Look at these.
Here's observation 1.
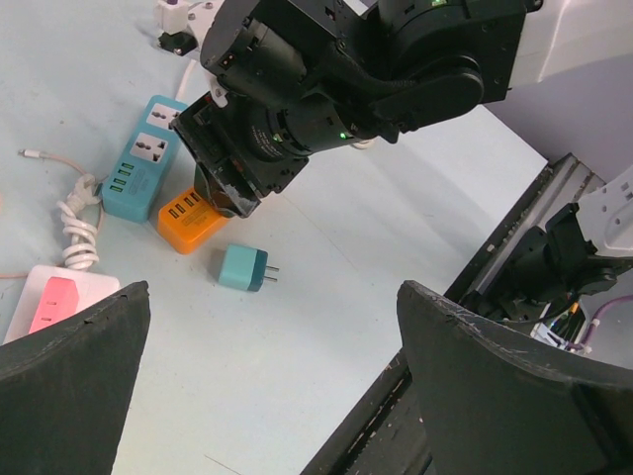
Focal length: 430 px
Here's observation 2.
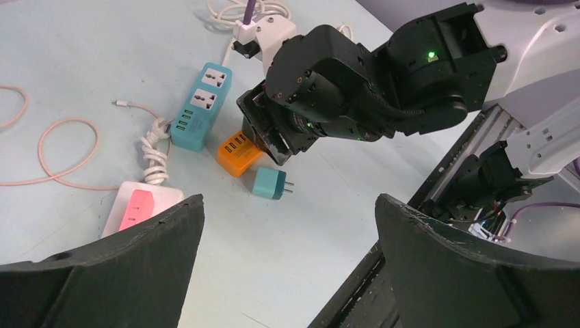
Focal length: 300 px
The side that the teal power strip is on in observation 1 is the left.
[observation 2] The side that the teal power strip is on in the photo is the left.
